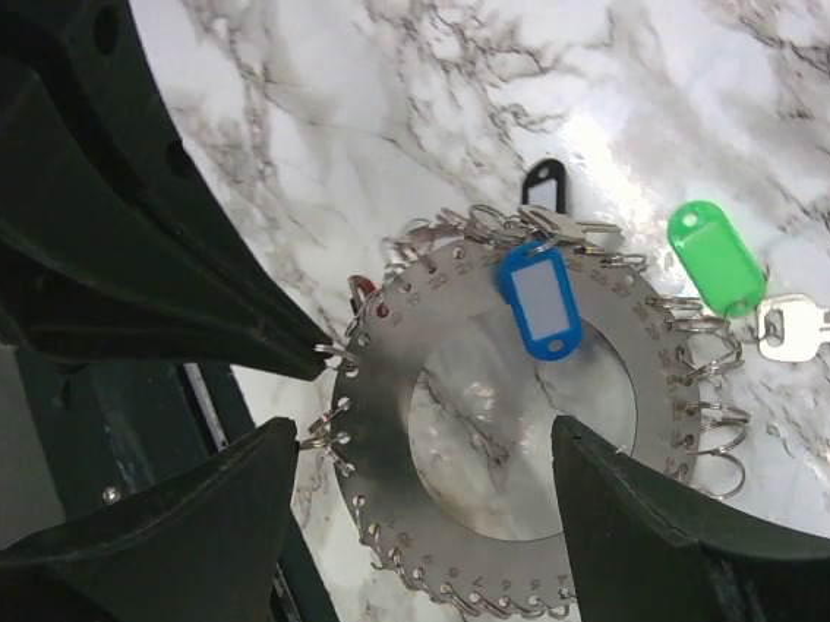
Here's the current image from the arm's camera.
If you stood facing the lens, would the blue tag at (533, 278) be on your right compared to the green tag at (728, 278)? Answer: Yes.
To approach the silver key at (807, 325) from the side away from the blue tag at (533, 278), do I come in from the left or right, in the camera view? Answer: Right.
